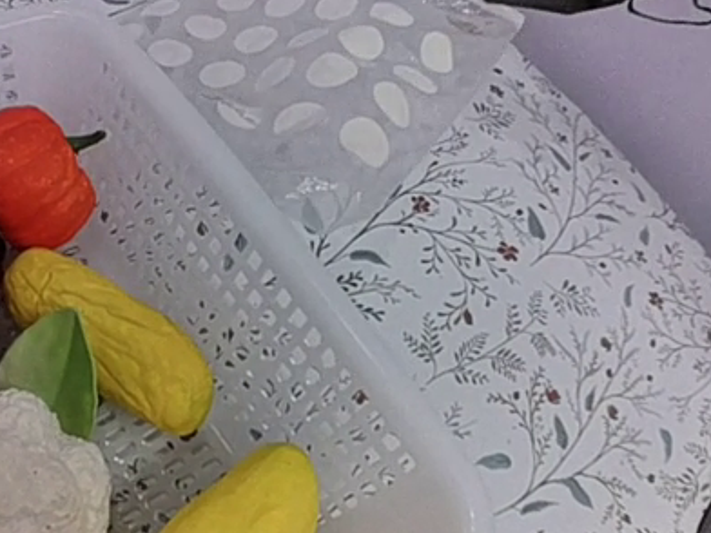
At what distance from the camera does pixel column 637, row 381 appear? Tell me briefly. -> About 0.440m from the camera.
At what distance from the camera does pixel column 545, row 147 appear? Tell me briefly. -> About 0.563m from the camera.
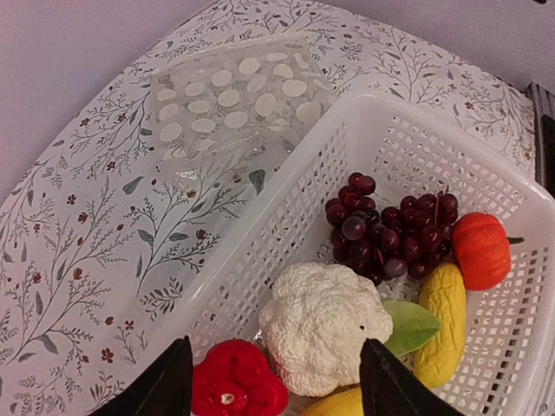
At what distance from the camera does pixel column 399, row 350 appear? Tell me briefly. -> About 0.214m from the camera.
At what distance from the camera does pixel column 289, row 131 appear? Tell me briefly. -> About 0.372m from the camera.
